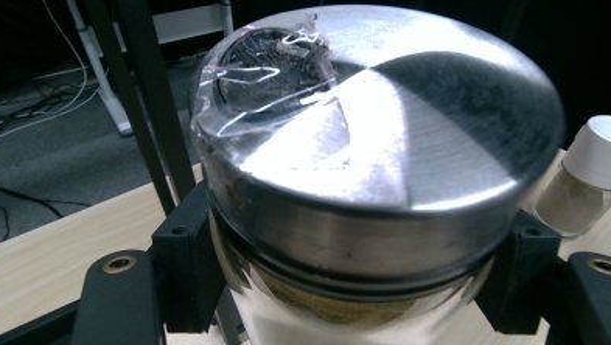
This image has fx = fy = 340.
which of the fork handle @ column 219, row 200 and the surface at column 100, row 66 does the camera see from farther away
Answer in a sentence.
This photo doesn't show any fork handle.

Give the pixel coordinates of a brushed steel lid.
column 377, row 131

